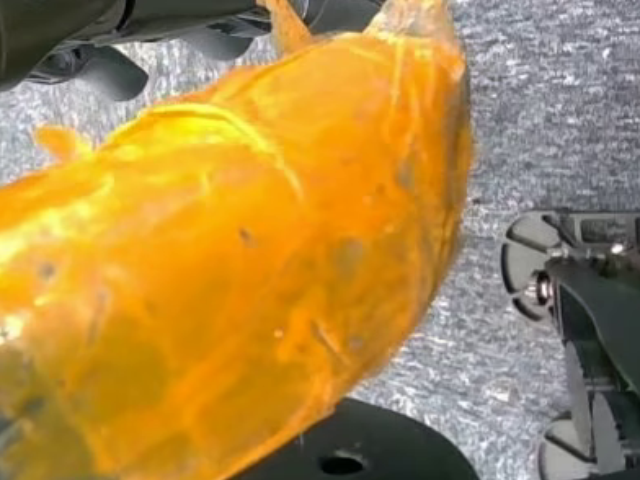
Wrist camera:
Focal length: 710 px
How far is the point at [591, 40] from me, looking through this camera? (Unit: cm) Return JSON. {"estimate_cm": 41.2}
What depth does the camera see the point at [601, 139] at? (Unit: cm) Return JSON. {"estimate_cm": 42.1}
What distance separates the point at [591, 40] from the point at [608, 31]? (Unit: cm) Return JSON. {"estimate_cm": 0.9}
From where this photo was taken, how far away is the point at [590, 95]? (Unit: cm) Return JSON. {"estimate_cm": 41.9}
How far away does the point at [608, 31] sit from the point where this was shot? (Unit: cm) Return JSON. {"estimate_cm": 40.7}
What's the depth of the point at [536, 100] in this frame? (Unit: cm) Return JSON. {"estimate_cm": 43.7}
